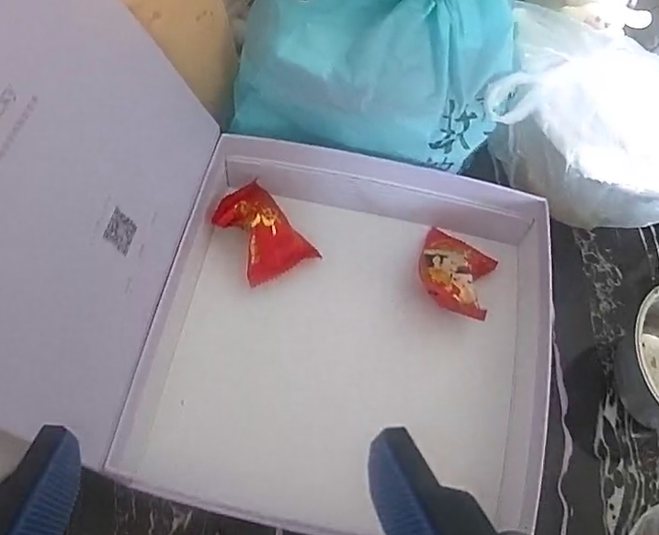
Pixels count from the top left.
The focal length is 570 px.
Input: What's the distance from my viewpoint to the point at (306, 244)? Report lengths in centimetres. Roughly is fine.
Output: It's 38 centimetres away.
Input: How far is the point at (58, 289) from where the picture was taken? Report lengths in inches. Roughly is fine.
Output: It's roughly 9 inches from the lens.
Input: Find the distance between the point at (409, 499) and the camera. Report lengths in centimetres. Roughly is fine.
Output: 10 centimetres, roughly.
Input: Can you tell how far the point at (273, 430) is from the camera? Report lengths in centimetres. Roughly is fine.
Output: 33 centimetres.
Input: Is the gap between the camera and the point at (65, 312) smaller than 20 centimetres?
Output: No.
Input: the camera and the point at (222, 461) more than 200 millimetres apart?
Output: Yes.
